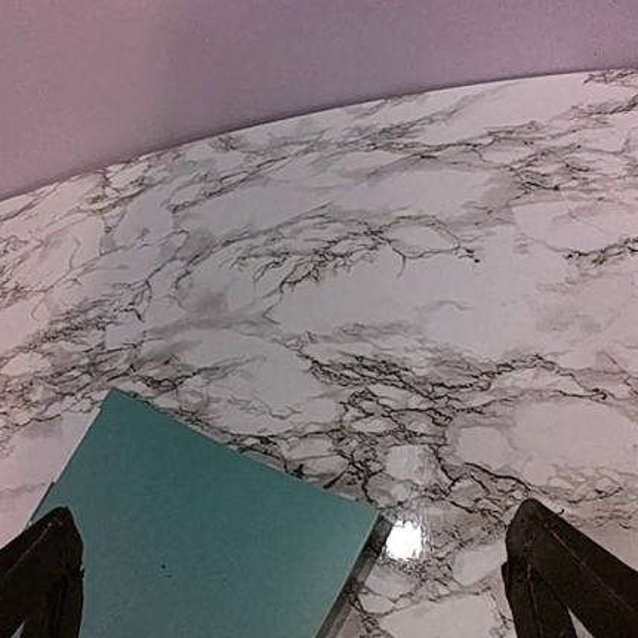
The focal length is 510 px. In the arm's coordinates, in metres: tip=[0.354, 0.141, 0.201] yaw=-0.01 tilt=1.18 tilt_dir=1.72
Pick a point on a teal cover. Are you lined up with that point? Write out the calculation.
Teal cover: pixel (212, 545)
Going straight down, the gripper lands at: (418, 596)
Gap right in the image ≈ -0.115 m
Gap up in the image ≈ 0.039 m
Image right, in the arm's axes = (cos(yaw), sin(yaw)) = (cos(-0.01), sin(-0.01)) = (1.000, -0.010)
Image up, in the arm's axes = (-sin(yaw), cos(yaw)) = (0.010, 1.000)
Move = gap right × image right + gap up × image up = -0.115 × (1.000, -0.010) + 0.039 × (0.010, 1.000) = (-0.115, 0.040) m
Goal = tip + move = (0.354, 0.141) + (-0.115, 0.040) = (0.239, 0.181) m
Distance to move = √((-0.115)² + 0.040²) = 0.122 m
Lined up (within 0.02 m)? 0.122 ≥ 0.02, so no
